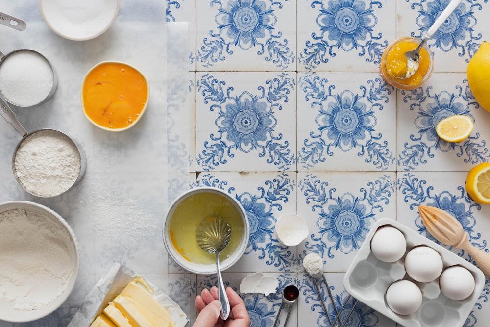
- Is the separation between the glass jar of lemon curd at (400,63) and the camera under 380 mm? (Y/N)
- N.
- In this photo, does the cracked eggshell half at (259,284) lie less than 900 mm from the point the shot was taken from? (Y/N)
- Y.
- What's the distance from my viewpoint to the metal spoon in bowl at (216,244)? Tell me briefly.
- Somewhere near 641 mm.
